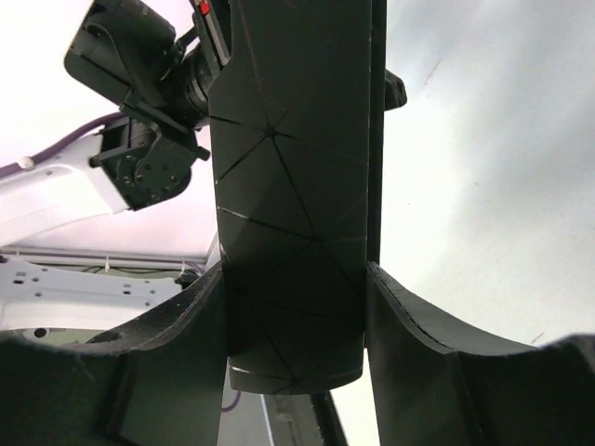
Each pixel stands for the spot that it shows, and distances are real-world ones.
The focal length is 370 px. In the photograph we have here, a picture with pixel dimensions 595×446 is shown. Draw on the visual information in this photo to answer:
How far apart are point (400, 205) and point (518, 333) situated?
6.05 inches

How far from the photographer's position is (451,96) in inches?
12.50

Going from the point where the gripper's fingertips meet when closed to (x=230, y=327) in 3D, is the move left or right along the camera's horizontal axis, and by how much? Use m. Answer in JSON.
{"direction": "left", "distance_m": 0.024}

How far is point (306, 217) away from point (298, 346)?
0.047m

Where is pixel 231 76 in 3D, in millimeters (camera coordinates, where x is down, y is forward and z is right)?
(-47, 114, -22)

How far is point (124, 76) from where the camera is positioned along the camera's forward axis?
0.268 m

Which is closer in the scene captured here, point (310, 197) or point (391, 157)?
point (310, 197)

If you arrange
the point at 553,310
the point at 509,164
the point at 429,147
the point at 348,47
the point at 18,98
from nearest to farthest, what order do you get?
the point at 348,47 < the point at 553,310 < the point at 509,164 < the point at 429,147 < the point at 18,98

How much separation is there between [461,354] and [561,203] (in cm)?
23.0

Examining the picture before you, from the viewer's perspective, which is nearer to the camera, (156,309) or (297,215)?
(156,309)

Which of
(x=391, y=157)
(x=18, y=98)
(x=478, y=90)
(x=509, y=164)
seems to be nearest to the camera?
(x=509, y=164)

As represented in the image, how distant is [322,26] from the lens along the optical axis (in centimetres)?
11.1

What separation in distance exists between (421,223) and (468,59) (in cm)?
14.6

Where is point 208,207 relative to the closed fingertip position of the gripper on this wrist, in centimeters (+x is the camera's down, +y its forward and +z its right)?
(-5.5, 62.7, -19.7)

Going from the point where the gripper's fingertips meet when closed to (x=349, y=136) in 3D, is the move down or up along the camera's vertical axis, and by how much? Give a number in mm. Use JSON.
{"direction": "up", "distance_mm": 46}

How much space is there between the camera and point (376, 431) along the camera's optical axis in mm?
351

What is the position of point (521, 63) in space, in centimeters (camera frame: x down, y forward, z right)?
(-12.0, 26.6, 16.2)

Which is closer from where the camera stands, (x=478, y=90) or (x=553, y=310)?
(x=553, y=310)

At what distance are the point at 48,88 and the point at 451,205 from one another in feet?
1.878

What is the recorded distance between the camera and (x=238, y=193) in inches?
4.78

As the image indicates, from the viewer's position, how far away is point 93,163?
0.307 meters

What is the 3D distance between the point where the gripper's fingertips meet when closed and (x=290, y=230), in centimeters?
3.0

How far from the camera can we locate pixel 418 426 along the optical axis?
78mm

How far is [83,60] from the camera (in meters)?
0.256

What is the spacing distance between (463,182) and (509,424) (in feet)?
0.906

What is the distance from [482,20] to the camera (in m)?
0.299

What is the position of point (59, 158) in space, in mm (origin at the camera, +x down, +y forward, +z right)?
(-58, 312, -210)
